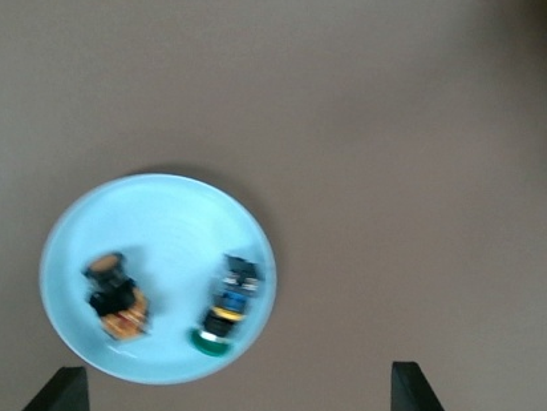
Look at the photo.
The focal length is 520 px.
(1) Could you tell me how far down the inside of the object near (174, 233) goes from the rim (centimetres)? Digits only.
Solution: 1.8
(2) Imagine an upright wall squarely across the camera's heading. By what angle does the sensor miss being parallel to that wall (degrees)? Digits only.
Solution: 71
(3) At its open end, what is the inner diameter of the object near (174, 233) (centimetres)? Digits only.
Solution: 17.7
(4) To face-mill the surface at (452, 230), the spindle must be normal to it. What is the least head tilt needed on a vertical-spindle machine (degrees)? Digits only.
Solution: 0
